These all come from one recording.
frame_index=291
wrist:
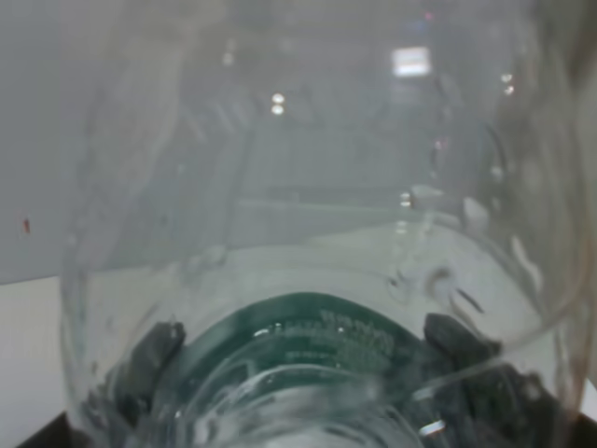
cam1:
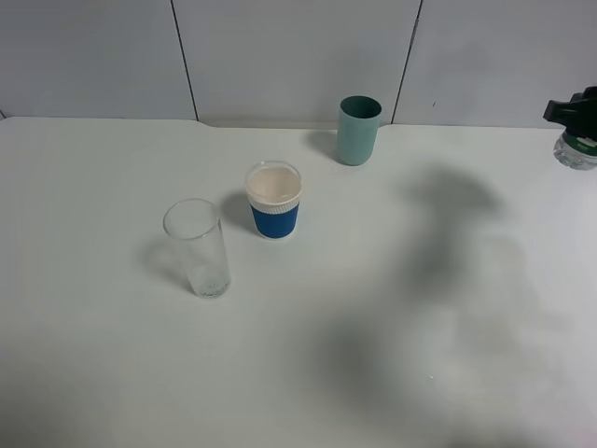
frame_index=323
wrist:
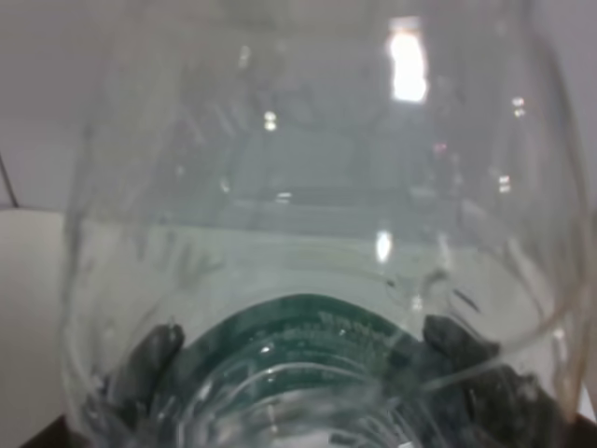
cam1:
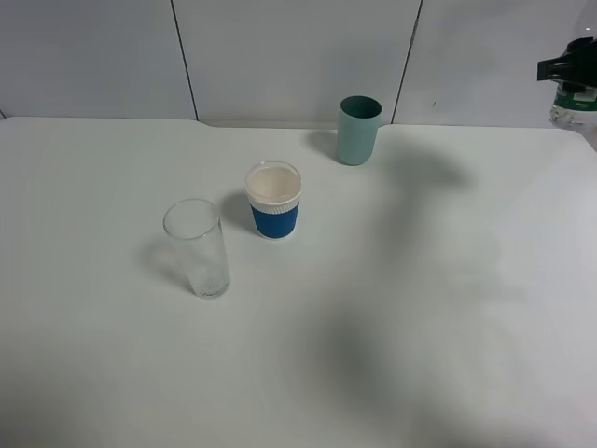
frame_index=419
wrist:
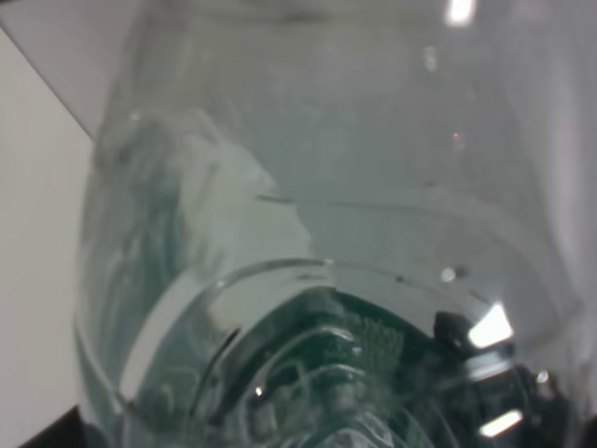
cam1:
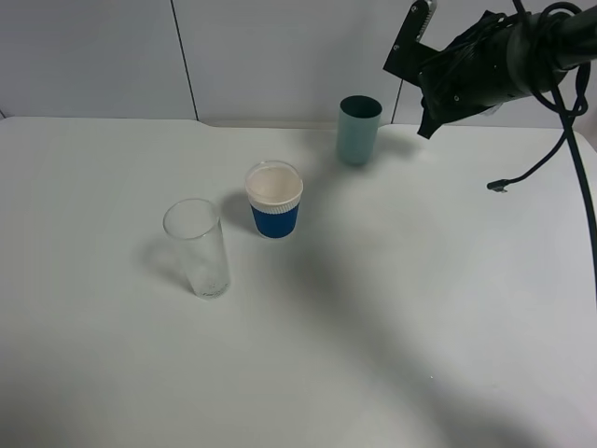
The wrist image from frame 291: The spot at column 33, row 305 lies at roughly 32 centimetres from the camera.
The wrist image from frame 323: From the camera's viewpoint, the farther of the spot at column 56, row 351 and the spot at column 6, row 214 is the spot at column 6, row 214.
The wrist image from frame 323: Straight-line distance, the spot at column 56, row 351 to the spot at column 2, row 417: 4 centimetres.
